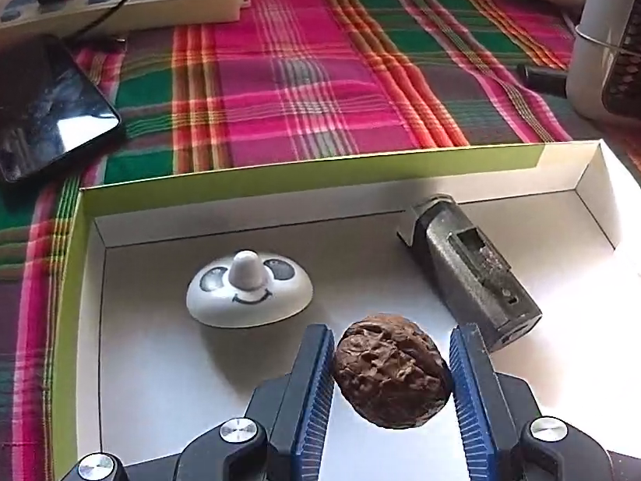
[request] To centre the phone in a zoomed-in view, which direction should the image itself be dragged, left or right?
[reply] right
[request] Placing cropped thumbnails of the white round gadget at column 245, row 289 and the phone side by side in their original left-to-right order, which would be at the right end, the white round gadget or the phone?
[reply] the white round gadget
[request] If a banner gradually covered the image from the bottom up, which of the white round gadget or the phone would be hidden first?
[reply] the white round gadget
